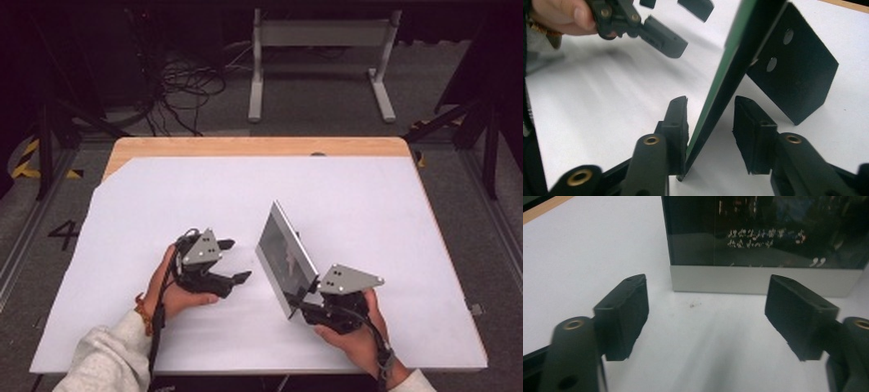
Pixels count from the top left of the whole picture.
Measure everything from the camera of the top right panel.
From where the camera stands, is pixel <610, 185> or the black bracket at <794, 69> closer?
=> Pixel <610, 185>.
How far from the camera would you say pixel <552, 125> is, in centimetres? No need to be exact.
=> 18 centimetres or so.
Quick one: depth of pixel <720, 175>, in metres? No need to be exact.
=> Maybe 0.14 metres.
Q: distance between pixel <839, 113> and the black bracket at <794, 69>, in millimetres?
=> Roughly 85 millimetres.
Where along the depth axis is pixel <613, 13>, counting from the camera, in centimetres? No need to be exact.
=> Looks like 15 centimetres.
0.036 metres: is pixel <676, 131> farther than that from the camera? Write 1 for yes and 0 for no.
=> 1
